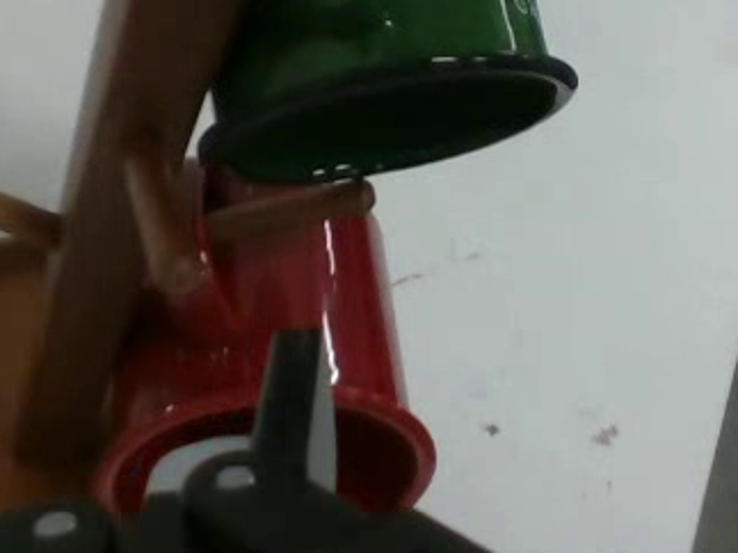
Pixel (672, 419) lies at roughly 22.1 inches from the camera.
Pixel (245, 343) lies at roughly 14.8 inches from the camera.
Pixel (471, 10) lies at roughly 11.2 inches from the camera.
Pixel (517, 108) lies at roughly 12.8 inches from the camera.
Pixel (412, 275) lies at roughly 22.1 inches from the camera.
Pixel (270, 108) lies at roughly 11.3 inches from the camera.
